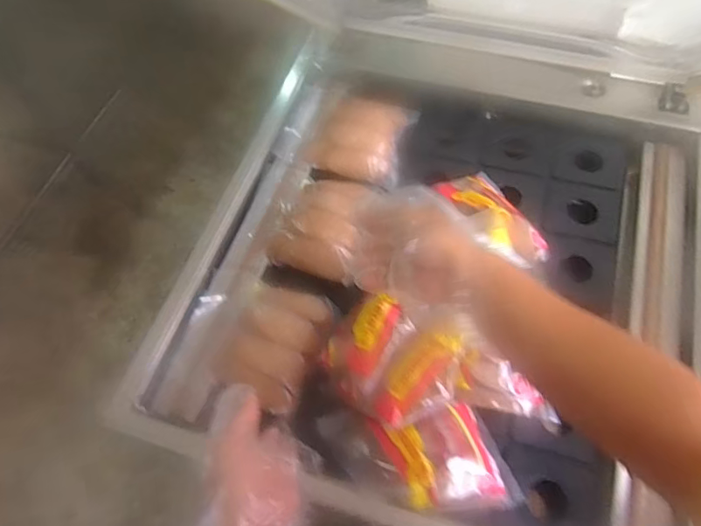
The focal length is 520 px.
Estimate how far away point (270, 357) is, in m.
0.537
